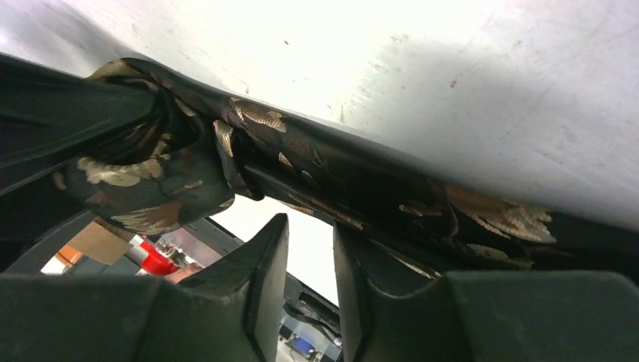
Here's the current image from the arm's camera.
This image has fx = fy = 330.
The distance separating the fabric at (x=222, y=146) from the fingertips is 51 millimeters.
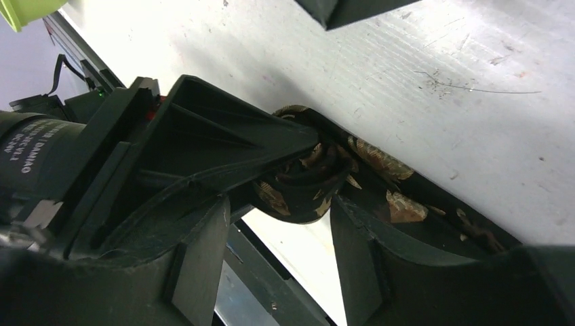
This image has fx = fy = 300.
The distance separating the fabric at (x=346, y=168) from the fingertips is 42 millimeters.
